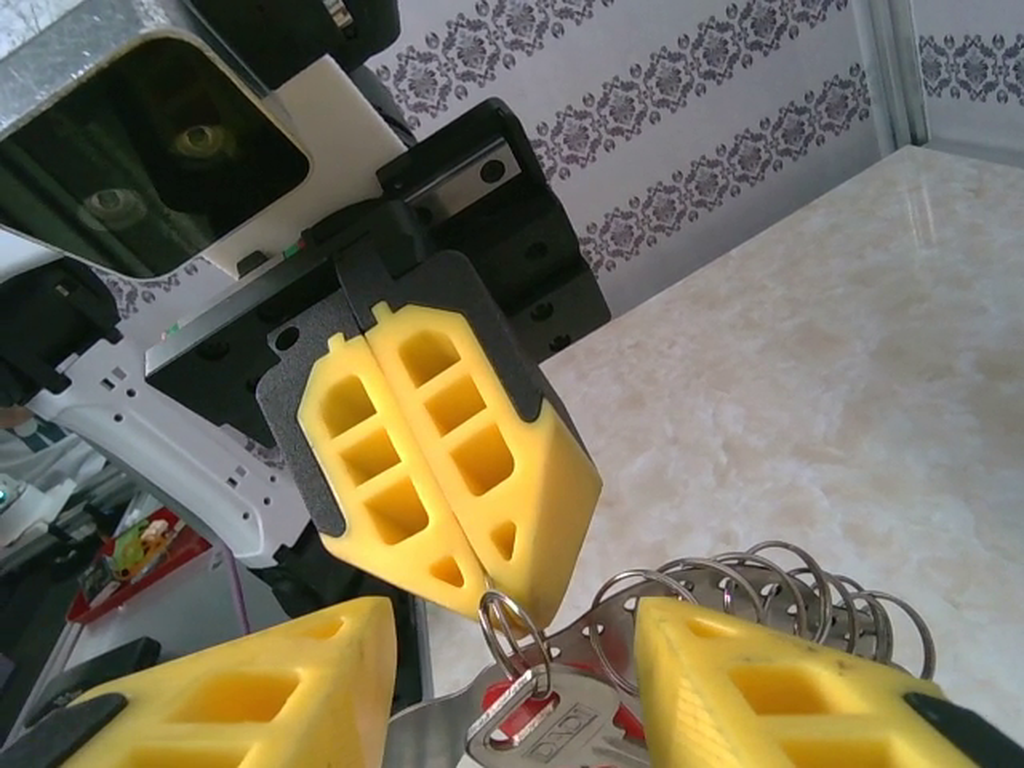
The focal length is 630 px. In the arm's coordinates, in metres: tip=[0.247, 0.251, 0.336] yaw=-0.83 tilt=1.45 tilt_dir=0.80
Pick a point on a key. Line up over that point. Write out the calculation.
Key: at (573, 732)
Going straight down, the gripper lands at: (578, 699)
Offset right in the image ≈ -0.005 m
Offset up in the image ≈ -0.001 m
Image right, in the arm's axes = (cos(yaw), sin(yaw)) = (cos(-0.83), sin(-0.83)) = (0.675, -0.738)
Image up, in the arm's axes = (-sin(yaw), cos(yaw)) = (0.738, 0.675)
Move = offset right · image right + offset up · image up = -0.005 · (0.675, -0.738) + (-0.001) · (0.738, 0.675) = (-0.004, 0.003) m
Goal = tip + move = (0.247, 0.251) + (-0.004, 0.003) = (0.243, 0.254) m
Length of the move = √((-0.004)² + 0.003²) = 0.005 m
Already lined up (within 0.02 m)? 0.005 < 0.02, so yes
